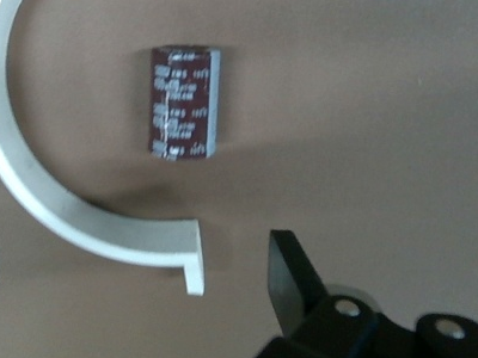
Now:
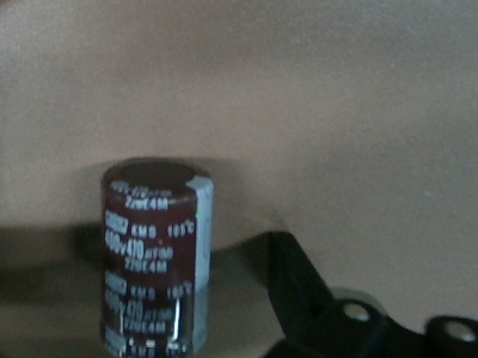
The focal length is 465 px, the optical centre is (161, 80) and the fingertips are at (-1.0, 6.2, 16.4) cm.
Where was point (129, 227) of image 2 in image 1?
[170, 72]
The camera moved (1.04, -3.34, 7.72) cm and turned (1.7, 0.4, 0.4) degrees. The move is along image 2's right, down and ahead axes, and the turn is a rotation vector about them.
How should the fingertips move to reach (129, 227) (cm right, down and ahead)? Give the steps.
Same point in image 1: (170, 72)
Lens distortion: small
With the camera's turn undone = (170, 72) rotated by (-1.7, -0.4, -0.4) degrees = (167, 86)
Disparity in y = 86 - 227 = -141 px
Pixels from centre = 86 - 80 = 6 px
Depth = (focal length · move down - pixels from centre · move ahead) / disparity = (465 · (-3.34) - 6 · 7.72) / (-141) = (-1553.1 - 46.32) / (-141) = -1599.42 / (-141) = 11.3 cm
Right of the camera = (x - centre x) · depth / focal length = (129 - 161) · 11.3 / 465 = -0.8 cm
Down from the camera = (y - centre y) · depth / focal length = (227 - 80) · 11.3 / 465 = 3.6 cm
From the fingertips = (right, down, depth) - fingertips = (-0.8, 3.6, 11.3) - (-1.0, 6.2, 16.4) = (0.2, -2.6, -5.1) cm
Between the fingers? no
